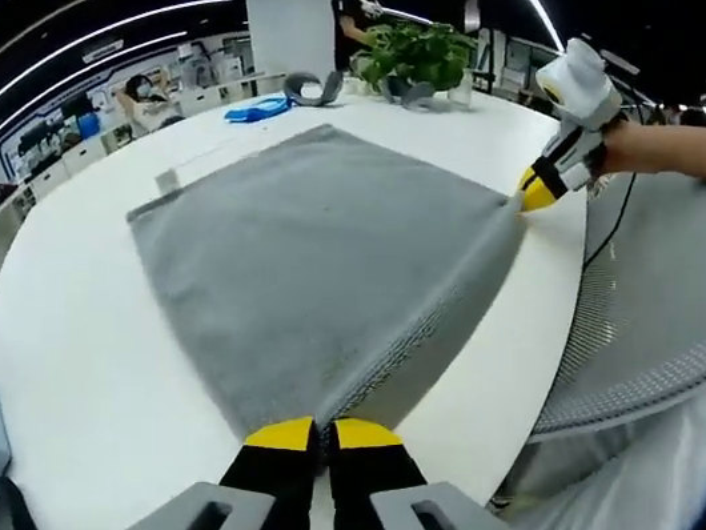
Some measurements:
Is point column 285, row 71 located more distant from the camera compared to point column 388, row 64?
yes
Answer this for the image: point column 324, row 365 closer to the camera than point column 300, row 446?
no
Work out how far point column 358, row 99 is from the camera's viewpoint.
0.793 m
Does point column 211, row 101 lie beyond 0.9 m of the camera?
yes
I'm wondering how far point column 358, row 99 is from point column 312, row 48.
2.469 m
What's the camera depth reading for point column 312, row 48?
2.384 m
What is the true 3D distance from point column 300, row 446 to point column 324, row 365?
0.061 m
